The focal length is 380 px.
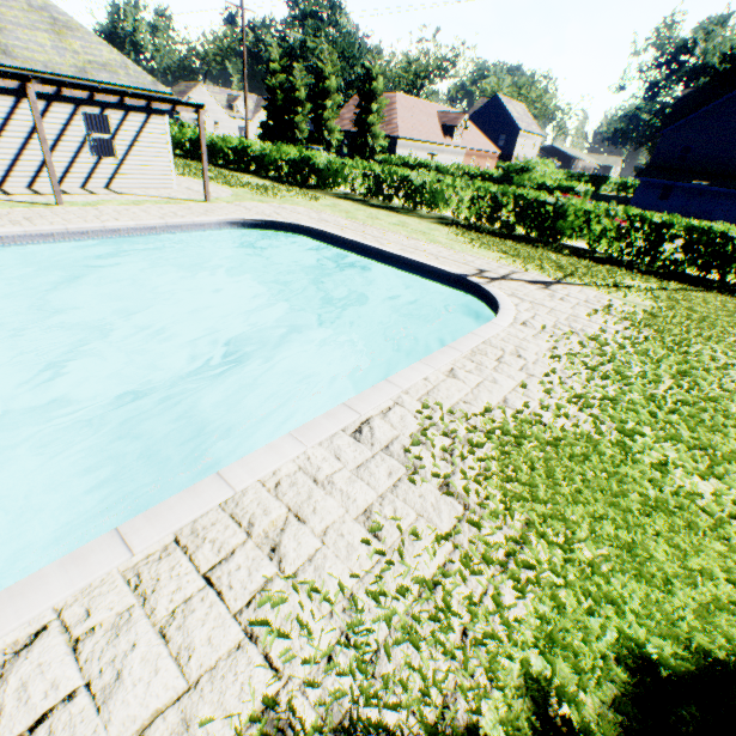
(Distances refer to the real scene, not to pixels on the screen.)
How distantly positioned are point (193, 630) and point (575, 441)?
13.7 feet

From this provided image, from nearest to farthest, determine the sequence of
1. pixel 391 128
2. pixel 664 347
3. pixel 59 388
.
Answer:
pixel 664 347
pixel 59 388
pixel 391 128

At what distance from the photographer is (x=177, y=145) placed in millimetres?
30552

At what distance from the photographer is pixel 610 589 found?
2959mm

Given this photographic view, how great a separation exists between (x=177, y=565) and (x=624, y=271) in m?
15.1

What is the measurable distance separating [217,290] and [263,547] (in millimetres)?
12328

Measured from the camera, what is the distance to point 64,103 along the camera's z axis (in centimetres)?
1300

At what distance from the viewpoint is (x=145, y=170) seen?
51.2ft

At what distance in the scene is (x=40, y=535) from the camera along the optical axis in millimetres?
5390

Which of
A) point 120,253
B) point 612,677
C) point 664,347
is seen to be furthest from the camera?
point 120,253

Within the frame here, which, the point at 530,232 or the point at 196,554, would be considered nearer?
the point at 196,554

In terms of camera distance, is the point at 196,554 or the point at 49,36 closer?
the point at 196,554

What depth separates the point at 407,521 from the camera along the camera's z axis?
3.35 m

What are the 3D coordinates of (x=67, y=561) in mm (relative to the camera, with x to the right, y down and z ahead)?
(-2101, 1353, 2671)

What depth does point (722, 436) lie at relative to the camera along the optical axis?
5.02 metres

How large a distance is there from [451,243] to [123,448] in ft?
38.3

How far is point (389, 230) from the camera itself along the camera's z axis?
1444 centimetres

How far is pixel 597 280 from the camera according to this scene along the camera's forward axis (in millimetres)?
11347

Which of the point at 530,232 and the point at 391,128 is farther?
the point at 391,128

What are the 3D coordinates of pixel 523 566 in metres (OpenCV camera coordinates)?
(1.25, 1.60, 3.10)

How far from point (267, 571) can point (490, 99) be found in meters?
75.3

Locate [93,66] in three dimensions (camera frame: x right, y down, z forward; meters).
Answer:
(-9.62, -10.60, 13.37)

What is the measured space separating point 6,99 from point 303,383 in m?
13.3
